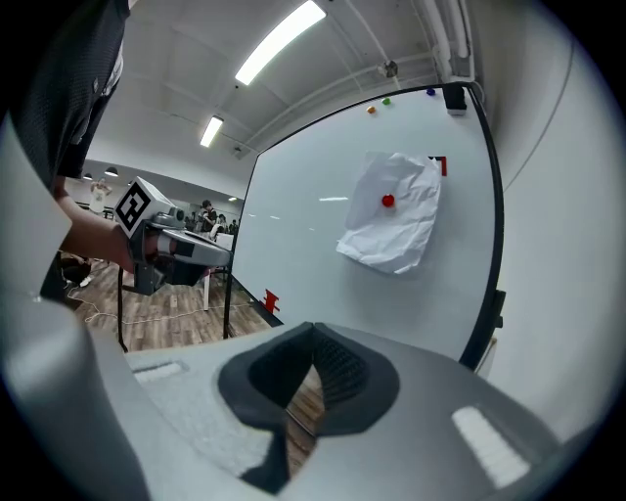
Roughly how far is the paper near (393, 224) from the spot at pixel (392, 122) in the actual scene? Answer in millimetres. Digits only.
328
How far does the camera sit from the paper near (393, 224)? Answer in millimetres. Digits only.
314
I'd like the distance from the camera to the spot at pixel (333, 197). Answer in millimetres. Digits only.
448
